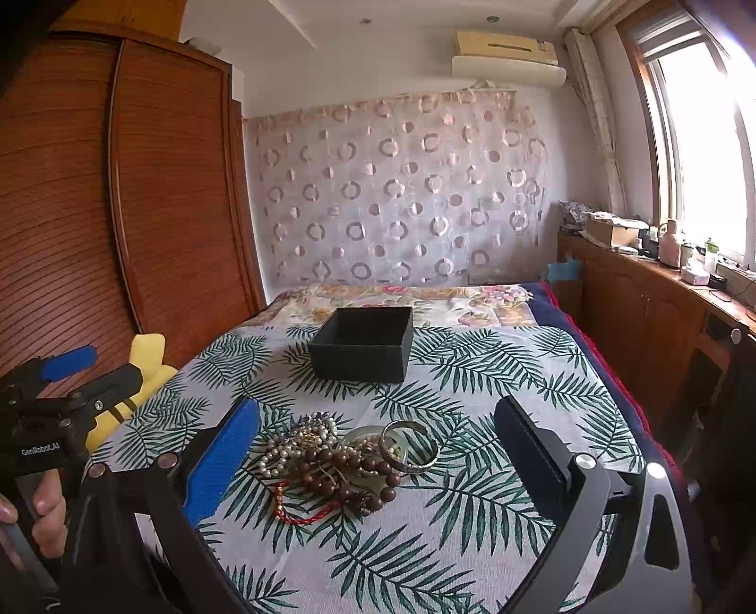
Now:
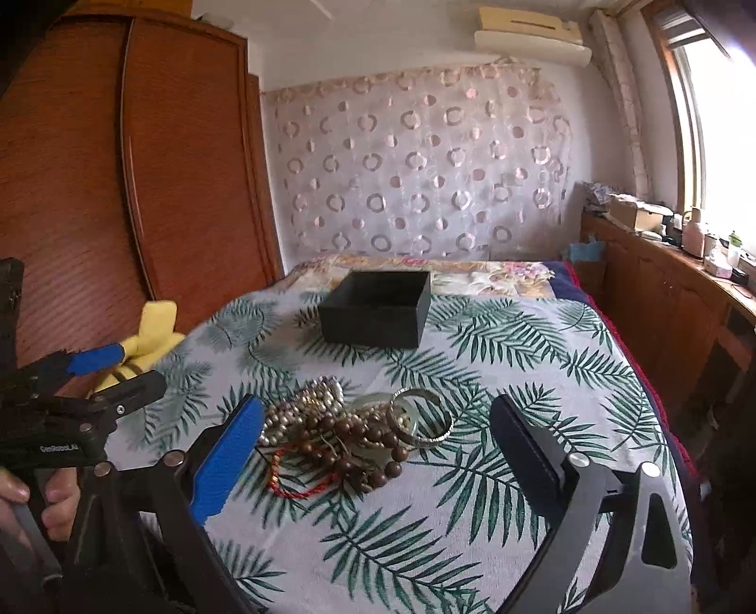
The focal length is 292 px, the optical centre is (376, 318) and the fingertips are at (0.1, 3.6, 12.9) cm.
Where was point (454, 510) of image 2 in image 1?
[445, 526]
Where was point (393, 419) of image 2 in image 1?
[385, 449]
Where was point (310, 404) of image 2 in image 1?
[307, 438]
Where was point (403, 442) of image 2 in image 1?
[395, 469]
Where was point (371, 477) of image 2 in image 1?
[369, 502]
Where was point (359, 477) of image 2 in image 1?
[357, 502]
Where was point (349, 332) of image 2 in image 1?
[338, 368]
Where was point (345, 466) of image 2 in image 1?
[344, 493]
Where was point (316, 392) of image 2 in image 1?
[312, 427]
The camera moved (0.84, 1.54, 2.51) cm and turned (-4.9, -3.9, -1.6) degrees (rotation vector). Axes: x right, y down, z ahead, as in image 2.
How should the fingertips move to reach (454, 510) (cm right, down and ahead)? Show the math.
Same point in image 1: (445, 526)
Lens distortion: too large to triangulate
Depth ≈ 17.0 cm
Right of the camera ≈ 5.5 cm
Down from the camera ≈ 13.7 cm
From the fingertips = (right, down, depth) - fingertips = (5.5, 13.7, 17.0) - (0.1, 3.6, 12.9) = (5.4, 10.1, 4.1) cm
Would closing now pinch that exact spot? no
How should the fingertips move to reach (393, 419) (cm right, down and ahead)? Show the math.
Same point in image 1: (385, 449)
Lens distortion: small
Without the rotation = (385, 449) rotated by (4.9, 3.9, 1.6) degrees = (401, 421)
Disparity in x = 401 - 393 = 8 px, too small to triangulate
Depth ≈ 22.7 cm
Right of the camera ≈ 1.4 cm
Down from the camera ≈ 8.2 cm
From the fingertips = (right, down, depth) - fingertips = (1.4, 8.2, 22.7) - (0.1, 3.6, 12.9) = (1.3, 4.6, 9.8) cm
Would closing now pinch that exact spot? no
